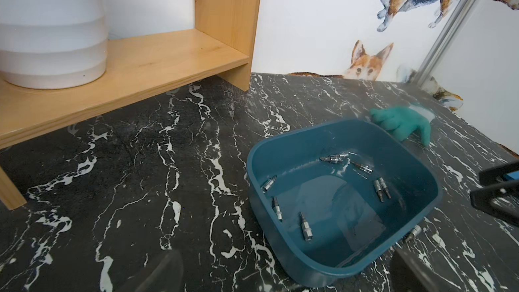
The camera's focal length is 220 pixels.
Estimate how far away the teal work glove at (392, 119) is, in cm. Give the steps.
Real span ≈ 13.8 cm
Edges: (371, 115), (430, 128)
Span in the image = √((430 - 371)² + (128 - 115)²) = 60 px
Depth = focal length × real span / span in the image = 220 × 13.8 / 60 = 50.6 cm
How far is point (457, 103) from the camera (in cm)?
73.2
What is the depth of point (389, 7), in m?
0.608
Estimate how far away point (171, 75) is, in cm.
32.5
